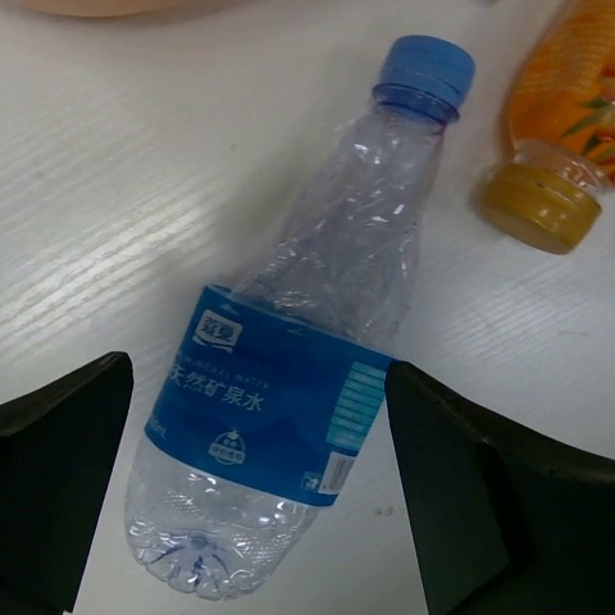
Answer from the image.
1. When the white-blue cap seen at [426, 64] is dragged toward the photo's centre, which side of it leads, left or right?
1) right 2) left
2
2. Scanning this photo from top to bottom, which of the white-blue cap seen at [426, 64] or the blue-labelled bottle seen at [272, 396] do you reach last?
1) the blue-labelled bottle 2) the white-blue cap
1
3. To grab the white-blue cap seen at [426, 64] from the side while staying clear of the blue-labelled bottle seen at [272, 396], approach from its right or left side, camera's view?
1) right 2) left
1
4. Making a two-panel strip of the orange bottle seen at [597, 109] and the blue-labelled bottle seen at [272, 396] arranged as they are in the photo, which panel goes on the right, the orange bottle seen at [597, 109] or the blue-labelled bottle seen at [272, 396]?
1) the blue-labelled bottle 2) the orange bottle
2
5. If the camera panned right, would the orange bottle seen at [597, 109]'s distance from the centre of the view grow?
1) no 2) yes
1
